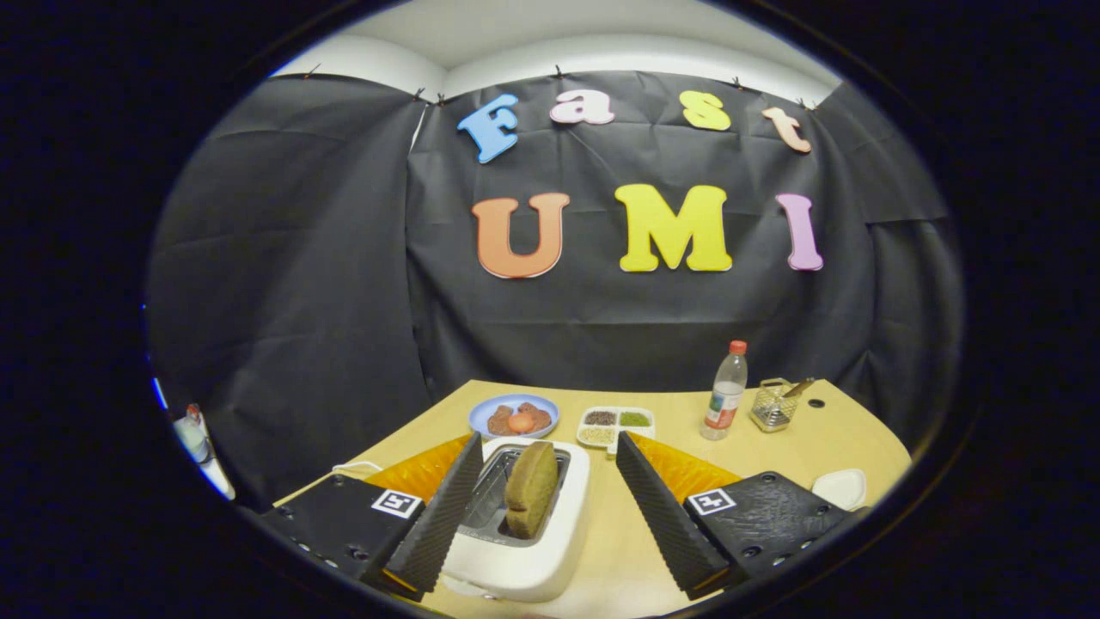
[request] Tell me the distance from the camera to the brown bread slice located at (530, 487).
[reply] 17.0cm
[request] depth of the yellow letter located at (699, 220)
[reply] 73.5cm
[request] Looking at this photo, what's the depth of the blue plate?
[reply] 59.6cm
